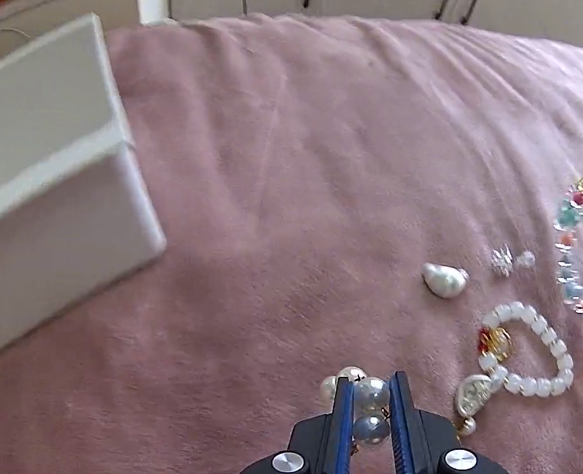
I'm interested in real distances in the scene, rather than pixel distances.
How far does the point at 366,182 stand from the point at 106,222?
167 mm

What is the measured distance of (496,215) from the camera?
251mm

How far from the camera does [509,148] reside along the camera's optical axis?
293 mm

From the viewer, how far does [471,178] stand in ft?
0.885

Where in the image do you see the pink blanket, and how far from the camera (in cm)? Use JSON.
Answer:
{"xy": [328, 157], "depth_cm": 27.5}

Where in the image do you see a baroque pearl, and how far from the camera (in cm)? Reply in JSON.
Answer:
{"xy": [443, 278], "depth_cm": 21.4}

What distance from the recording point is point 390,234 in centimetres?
23.7

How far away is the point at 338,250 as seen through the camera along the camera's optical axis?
230mm

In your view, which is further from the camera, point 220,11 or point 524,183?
point 220,11

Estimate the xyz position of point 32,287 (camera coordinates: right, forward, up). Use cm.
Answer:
(-14.1, 17.5, -2.0)

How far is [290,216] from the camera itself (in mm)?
243

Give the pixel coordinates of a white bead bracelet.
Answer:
(530,354)

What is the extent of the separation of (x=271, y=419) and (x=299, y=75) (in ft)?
0.936

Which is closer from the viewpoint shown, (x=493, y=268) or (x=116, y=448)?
(x=116, y=448)

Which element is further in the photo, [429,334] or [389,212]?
[389,212]

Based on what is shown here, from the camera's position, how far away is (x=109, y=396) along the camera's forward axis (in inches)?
6.87

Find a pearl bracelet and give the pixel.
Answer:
[369, 427]

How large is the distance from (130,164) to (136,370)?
0.102 metres

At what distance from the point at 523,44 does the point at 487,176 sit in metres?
0.343

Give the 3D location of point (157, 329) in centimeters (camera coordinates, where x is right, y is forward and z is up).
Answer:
(-7.4, 19.8, -4.7)

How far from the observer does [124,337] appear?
195 millimetres
